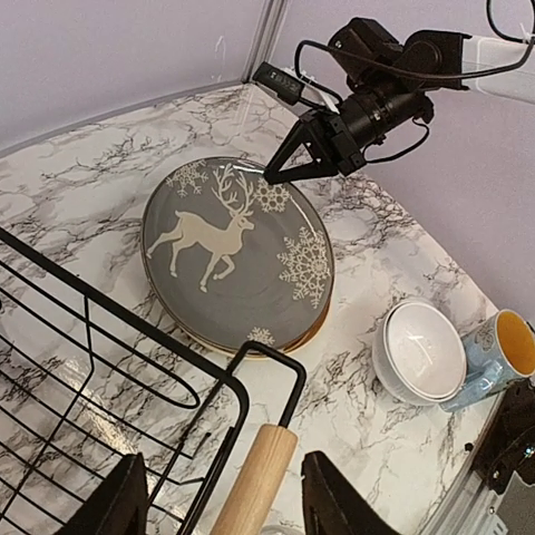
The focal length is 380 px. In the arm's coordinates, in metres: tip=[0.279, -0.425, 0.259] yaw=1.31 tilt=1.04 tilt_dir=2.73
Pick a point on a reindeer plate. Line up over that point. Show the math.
Reindeer plate: at (237, 253)
Where the gripper would land: (160, 493)
Gap right in the picture ~ 0.066 m
Gap up in the picture ~ 0.241 m
Picture right, in the arm's axes = (cos(yaw), sin(yaw)) = (cos(1.31), sin(1.31)) = (0.258, 0.966)
Picture up, in the arm's axes = (-sin(yaw), cos(yaw)) = (-0.966, 0.258)
Move = gap right * picture right + gap up * picture up = 0.066 * (0.258, 0.966) + 0.241 * (-0.966, 0.258) = (-0.216, 0.126) m
New position = tip + move = (0.279, -0.425) + (-0.216, 0.126) = (0.063, -0.299) m
Distance to move = sqrt((-0.216)**2 + 0.126**2) = 0.250 m
Already lined up (within 0.02 m)? 0.250 >= 0.02, so no
